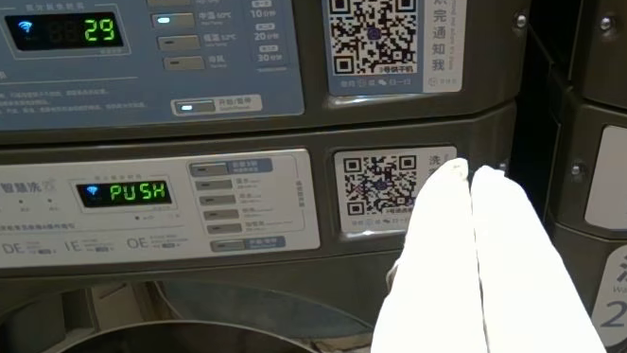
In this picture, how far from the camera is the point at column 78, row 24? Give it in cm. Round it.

The camera is 45 centimetres from the point at column 78, row 24.

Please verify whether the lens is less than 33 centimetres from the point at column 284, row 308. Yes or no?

no

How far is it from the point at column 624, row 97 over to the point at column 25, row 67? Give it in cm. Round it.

I get 44 centimetres.

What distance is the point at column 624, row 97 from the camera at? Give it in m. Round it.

It's roughly 0.47 metres from the lens.

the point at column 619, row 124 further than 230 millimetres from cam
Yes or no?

yes

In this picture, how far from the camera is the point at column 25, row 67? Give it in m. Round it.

The point at column 25, row 67 sits about 0.47 metres away.

